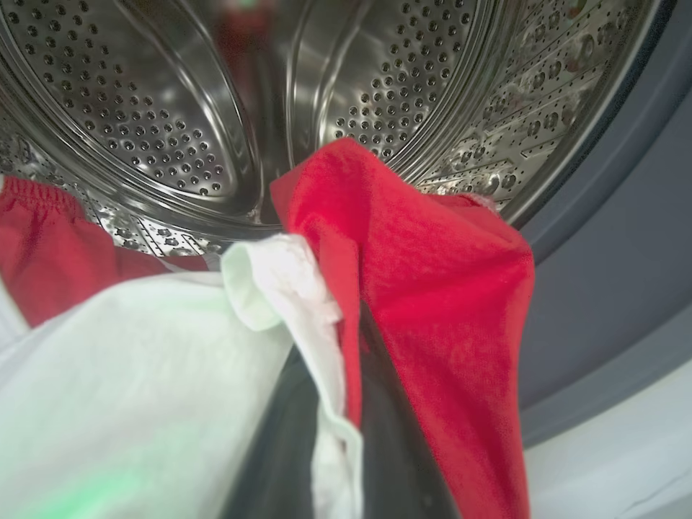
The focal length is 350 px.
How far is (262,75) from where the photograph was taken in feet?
1.193

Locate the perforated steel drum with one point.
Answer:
(164, 108)

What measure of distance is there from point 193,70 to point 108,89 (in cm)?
8.9

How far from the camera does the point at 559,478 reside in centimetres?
13.9

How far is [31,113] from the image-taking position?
0.329 metres

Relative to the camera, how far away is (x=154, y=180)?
0.399m

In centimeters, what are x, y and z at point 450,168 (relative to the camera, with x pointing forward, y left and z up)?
(38.0, -11.1, 9.6)

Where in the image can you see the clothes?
(437, 288)

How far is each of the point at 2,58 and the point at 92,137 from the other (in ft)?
0.312

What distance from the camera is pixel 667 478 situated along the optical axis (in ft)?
0.427

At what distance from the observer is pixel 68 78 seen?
0.336 meters

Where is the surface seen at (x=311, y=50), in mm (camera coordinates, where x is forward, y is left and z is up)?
(361, 35, 211)

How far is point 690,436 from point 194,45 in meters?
0.443

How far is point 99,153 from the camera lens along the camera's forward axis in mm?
374

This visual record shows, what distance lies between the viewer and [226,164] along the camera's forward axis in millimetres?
406

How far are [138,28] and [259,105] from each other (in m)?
0.127

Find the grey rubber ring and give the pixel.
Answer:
(633, 215)
